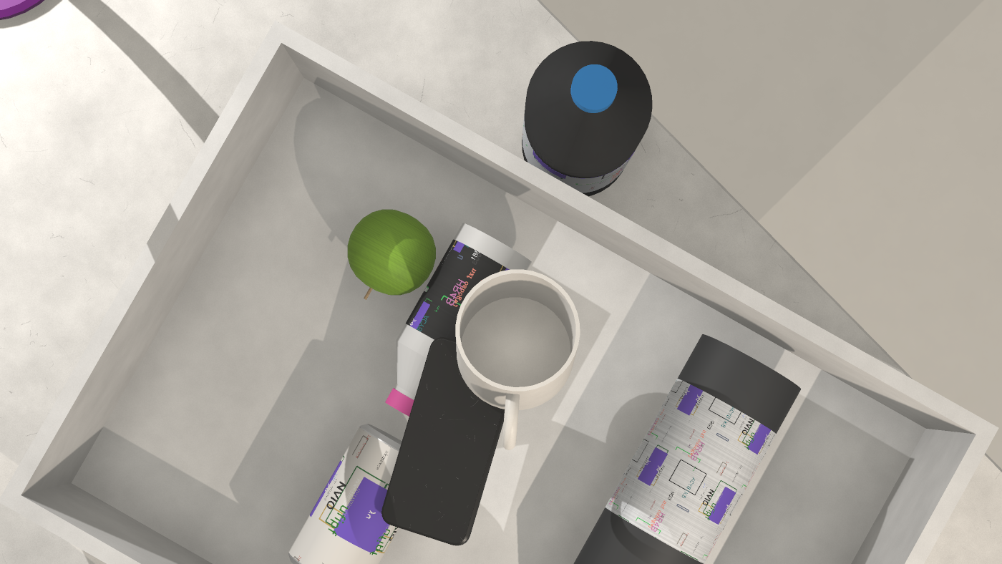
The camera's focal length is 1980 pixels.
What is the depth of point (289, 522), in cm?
158.3
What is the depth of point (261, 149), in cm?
159.2
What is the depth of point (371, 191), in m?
1.60
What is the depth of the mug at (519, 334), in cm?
148.9
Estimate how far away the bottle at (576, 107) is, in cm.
136.2
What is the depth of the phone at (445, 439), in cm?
156.7
